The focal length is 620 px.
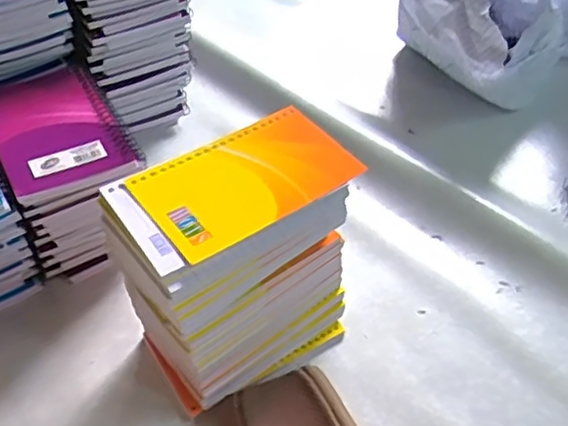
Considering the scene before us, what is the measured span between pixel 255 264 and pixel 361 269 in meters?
0.172

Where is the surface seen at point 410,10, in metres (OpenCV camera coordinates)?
(0.137, -0.218, 0.669)

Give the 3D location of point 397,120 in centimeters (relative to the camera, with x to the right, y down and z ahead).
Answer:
(11.8, -9.6, 64.6)

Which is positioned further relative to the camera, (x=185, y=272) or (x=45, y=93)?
(x=45, y=93)

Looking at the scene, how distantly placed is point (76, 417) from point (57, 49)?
300mm

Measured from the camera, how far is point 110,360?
45.9 centimetres

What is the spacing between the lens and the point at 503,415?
432mm

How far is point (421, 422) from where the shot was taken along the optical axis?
0.429 meters

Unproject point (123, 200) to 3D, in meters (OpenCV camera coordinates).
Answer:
(-0.094, -0.007, 0.371)

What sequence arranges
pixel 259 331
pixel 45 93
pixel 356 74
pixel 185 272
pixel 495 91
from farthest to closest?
pixel 356 74 > pixel 495 91 > pixel 45 93 > pixel 259 331 > pixel 185 272

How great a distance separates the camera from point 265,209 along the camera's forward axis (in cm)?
37.1

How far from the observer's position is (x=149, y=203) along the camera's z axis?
37.0 centimetres

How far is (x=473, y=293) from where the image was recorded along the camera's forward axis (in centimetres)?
51.1

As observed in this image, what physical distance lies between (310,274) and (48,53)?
29.6 cm

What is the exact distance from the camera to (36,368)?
456 millimetres

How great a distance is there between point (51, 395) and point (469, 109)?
515mm

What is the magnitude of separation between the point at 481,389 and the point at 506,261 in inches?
4.92

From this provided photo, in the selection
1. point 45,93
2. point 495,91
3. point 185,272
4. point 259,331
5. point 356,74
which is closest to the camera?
point 185,272

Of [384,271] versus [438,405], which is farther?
[384,271]

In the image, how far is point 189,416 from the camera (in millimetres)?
427

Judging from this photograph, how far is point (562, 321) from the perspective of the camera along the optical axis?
48.6 centimetres

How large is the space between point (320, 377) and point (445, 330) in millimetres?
113

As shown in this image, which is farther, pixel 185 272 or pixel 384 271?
pixel 384 271
